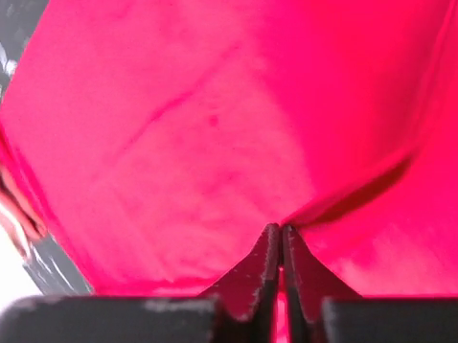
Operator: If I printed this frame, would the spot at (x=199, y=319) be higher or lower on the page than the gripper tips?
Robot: lower
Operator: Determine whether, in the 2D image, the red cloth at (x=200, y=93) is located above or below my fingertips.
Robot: above
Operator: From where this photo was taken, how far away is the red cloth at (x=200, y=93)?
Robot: 9.0 inches
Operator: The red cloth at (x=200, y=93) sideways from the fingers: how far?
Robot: 1.9 inches to the left
